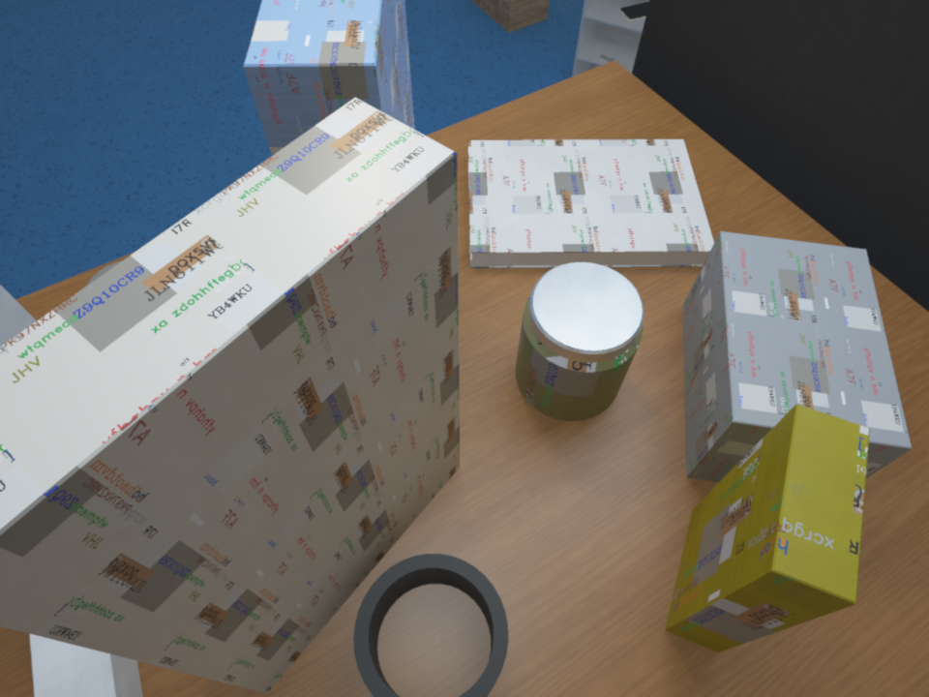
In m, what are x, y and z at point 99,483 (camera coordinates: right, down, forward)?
(-0.100, 0.037, 0.170)

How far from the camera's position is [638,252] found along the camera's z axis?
1.895 ft

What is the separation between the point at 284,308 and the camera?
19.4 cm

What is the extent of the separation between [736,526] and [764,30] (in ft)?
1.750

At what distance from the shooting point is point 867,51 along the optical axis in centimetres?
55.8

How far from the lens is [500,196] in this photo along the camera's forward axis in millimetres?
612

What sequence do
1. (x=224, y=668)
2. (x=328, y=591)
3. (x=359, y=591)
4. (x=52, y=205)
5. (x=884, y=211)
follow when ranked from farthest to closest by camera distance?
(x=52, y=205)
(x=884, y=211)
(x=359, y=591)
(x=328, y=591)
(x=224, y=668)

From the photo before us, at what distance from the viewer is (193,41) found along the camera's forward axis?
92.60 inches

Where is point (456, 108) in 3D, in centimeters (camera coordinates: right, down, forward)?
(-2.8, -82.3, 214.3)

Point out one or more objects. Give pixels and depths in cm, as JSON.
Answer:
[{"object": "book", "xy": [584, 204], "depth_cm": 60.6}, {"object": "box", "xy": [784, 349], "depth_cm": 42.6}]

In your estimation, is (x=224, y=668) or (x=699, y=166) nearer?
(x=224, y=668)

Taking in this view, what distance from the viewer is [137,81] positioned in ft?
7.279

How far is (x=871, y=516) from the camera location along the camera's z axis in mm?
466

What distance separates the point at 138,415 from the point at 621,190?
539 millimetres

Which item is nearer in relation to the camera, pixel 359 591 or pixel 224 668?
pixel 224 668

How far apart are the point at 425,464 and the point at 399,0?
0.295 metres

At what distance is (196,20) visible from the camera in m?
2.424

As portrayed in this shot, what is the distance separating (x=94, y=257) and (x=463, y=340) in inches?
64.86
